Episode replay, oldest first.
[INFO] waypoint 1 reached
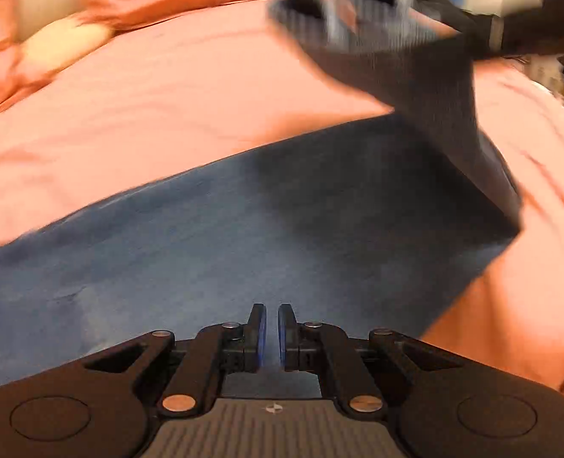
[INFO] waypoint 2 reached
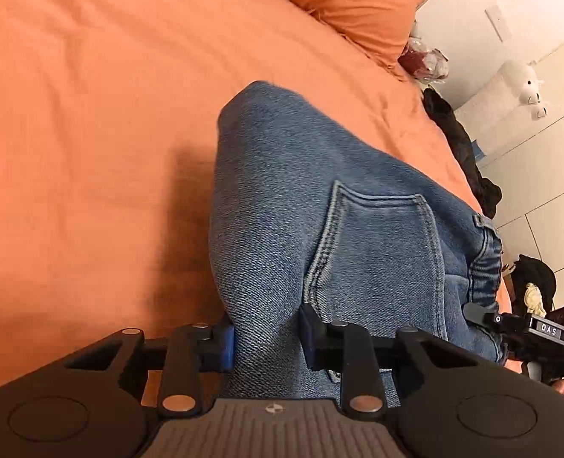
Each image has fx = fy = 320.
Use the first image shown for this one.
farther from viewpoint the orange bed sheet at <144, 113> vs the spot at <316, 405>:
orange bed sheet at <144, 113>
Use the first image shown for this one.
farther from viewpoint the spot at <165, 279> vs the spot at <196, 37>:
spot at <196, 37>
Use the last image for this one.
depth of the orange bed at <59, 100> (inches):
7
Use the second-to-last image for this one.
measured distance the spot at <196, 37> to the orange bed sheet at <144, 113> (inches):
10
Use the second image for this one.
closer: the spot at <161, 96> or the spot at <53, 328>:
spot at <53, 328>
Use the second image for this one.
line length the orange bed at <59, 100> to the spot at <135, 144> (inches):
3
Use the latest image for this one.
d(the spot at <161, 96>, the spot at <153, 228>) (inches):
5
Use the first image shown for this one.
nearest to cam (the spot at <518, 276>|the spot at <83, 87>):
spot at <518, 276>
